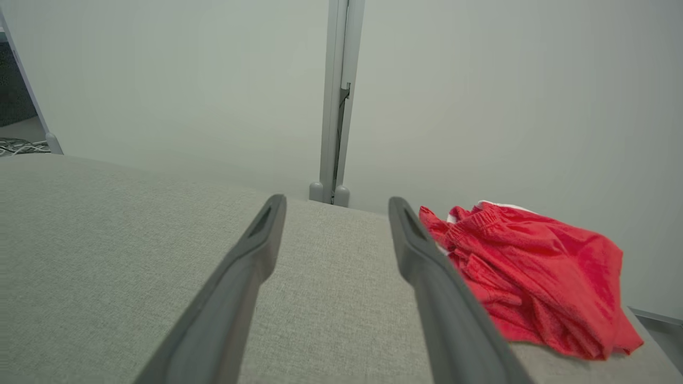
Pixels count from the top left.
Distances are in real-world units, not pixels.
Measure how far point (446, 209) and point (150, 223) are from each other. 607mm
Measure how far point (292, 57) and point (109, 89) are from each other. 565mm
Measure how far point (71, 285) and point (330, 172) are from each other. 525mm
how much further is point (109, 89) than point (292, 57) from the cam 147mm
Depth reading at point (71, 285)? 228mm
Estimate depth: point (446, 209). 657mm
I'd like the distance from the camera to point (150, 223). 316mm
Is the camera closer to point (347, 94) than to point (330, 172)? yes
